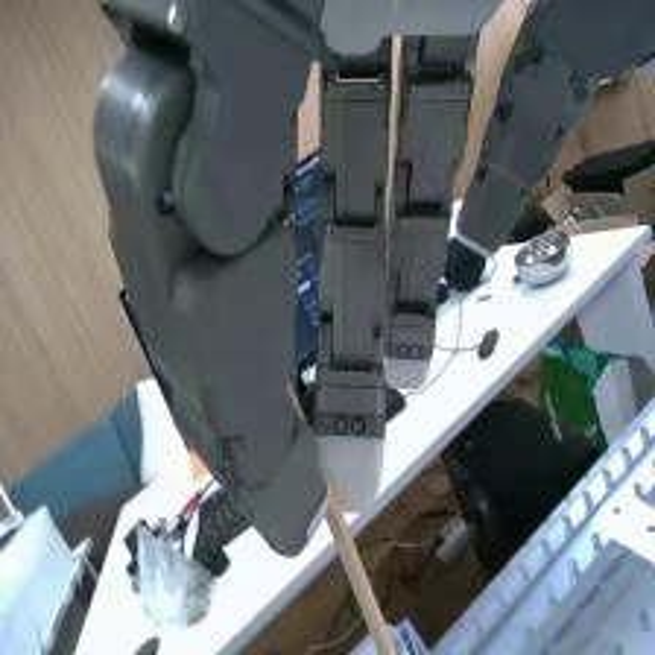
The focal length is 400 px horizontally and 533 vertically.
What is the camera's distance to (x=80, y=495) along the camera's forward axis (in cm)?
210.1

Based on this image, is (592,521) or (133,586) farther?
(133,586)

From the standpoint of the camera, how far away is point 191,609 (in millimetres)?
584

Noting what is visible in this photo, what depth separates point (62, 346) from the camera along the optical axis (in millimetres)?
2241

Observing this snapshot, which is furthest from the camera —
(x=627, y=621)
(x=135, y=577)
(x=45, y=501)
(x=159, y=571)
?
(x=45, y=501)

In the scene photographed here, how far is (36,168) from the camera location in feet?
7.075

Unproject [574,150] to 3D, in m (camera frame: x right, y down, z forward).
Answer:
(1.786, -0.972, 2.922)

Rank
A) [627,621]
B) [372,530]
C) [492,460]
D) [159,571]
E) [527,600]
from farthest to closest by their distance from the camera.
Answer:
[372,530] → [492,460] → [159,571] → [527,600] → [627,621]

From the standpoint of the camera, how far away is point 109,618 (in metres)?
0.721

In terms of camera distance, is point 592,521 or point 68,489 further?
point 68,489

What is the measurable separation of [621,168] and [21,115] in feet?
10.515

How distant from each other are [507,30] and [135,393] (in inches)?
125.70

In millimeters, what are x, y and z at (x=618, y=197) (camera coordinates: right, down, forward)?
(1538, -520, 2131)

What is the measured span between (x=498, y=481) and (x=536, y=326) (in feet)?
1.086

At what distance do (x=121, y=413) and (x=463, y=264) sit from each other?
6.432 ft

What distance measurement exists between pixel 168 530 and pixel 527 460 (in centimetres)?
78.0

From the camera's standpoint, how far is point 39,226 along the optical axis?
85.54 inches

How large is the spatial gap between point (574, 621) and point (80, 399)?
258.7 cm

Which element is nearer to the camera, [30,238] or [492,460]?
[492,460]

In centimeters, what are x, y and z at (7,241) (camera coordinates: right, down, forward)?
(-173.6, -34.1, 212.6)

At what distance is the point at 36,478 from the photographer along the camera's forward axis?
6.766ft

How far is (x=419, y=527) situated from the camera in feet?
5.099

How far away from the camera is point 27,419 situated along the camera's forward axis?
2205mm
